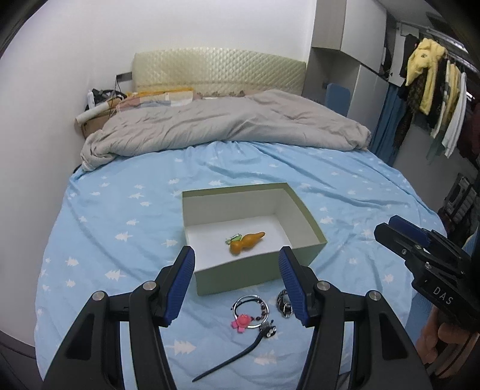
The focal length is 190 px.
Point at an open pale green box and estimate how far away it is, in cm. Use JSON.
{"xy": [258, 274], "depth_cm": 30.9}
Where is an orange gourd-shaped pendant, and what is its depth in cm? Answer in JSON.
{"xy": [247, 242], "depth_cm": 39.6}
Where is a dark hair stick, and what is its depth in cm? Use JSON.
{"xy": [237, 355], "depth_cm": 22.7}
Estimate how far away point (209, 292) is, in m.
0.307
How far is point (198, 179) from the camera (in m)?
0.568
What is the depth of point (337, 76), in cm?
154.8
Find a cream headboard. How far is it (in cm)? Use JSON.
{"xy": [219, 70], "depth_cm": 142.7}
